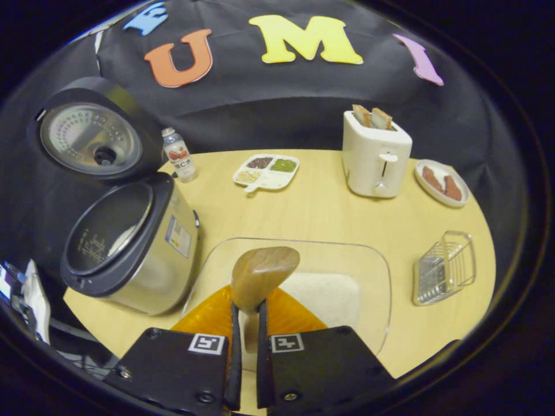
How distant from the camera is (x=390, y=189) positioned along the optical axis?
1.183 ft

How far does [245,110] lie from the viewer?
0.591 meters

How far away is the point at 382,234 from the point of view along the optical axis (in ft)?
1.055

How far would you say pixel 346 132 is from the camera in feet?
1.378

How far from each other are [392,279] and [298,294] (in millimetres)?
166

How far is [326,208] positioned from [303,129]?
403mm

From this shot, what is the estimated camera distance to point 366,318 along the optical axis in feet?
0.687

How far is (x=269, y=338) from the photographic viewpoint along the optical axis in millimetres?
66

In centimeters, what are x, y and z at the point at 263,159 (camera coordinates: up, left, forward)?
(17.0, 4.0, 56.1)

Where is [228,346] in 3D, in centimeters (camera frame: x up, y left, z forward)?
(-7.3, 1.9, 6.1)

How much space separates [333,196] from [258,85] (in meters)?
0.501

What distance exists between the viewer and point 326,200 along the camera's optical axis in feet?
1.347

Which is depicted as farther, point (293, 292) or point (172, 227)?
point (293, 292)

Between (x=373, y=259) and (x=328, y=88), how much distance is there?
602mm

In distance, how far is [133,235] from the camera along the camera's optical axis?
158 mm

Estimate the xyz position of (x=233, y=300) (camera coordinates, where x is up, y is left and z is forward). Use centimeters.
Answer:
(-6.9, 2.6, 10.5)

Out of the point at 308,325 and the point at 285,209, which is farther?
the point at 285,209

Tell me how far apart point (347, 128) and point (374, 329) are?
46.7 centimetres

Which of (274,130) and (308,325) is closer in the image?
(308,325)

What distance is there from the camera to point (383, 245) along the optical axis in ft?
0.996

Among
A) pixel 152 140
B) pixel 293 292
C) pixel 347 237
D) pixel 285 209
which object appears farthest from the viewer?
pixel 285 209

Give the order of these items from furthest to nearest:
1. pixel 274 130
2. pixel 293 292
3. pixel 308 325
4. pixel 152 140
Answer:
pixel 274 130, pixel 293 292, pixel 152 140, pixel 308 325

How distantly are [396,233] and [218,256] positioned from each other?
0.354m
